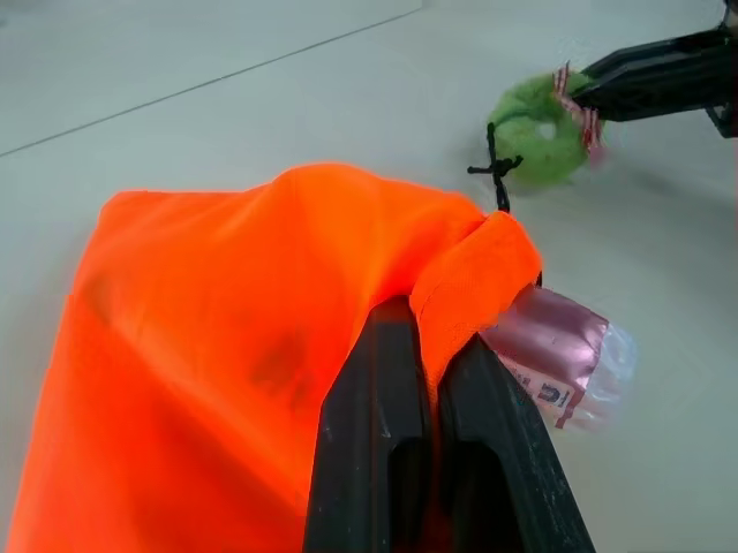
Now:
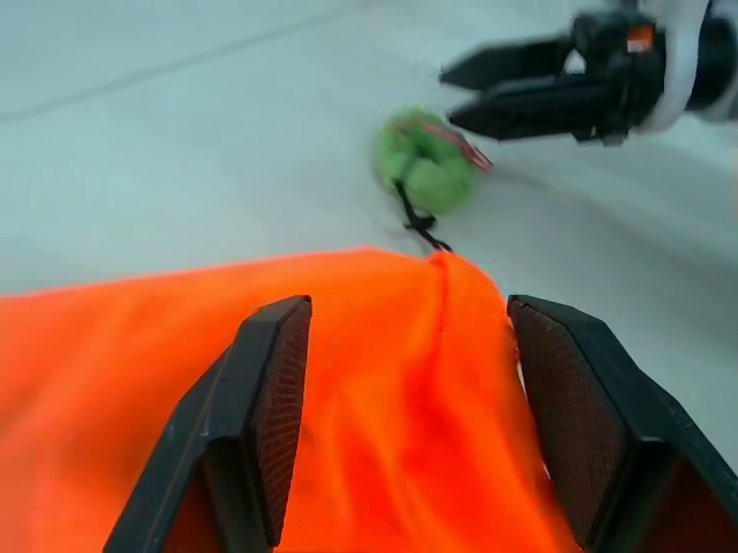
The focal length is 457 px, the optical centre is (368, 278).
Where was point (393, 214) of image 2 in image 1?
[485, 211]
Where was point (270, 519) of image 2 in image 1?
on the gripper
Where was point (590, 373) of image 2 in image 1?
on the gripper
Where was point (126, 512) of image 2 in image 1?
on the gripper
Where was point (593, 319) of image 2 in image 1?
on the gripper
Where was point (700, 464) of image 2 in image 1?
on the gripper
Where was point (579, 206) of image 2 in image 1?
[703, 203]
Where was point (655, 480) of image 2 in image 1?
on the gripper
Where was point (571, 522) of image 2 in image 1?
on the gripper
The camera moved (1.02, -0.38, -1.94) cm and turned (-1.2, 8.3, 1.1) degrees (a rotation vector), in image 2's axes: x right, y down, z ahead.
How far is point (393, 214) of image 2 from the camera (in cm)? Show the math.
Same point in image 1: (485, 211)
Lens distortion: small
Without the rotation = (485, 211) rotated by (1.2, -8.3, -1.1) degrees = (415, 201)
Parallax in x = 415 − 393 = 22 px
Pixels from centre = 415 − 368 = 47 px
Depth = (focal length × move right − pixels from centre × move ahead) ÷ parallax = (457 × 1.02 − 47 × (-1.94)) ÷ 22 = (466.14 − (-91.18)) ÷ 22 = 557.32 ÷ 22 = 25.3 cm
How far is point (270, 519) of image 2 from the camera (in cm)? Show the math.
Same point in image 1: it moves with the camera, so can't triangulate
Depth by eye ≈ 6.9 cm
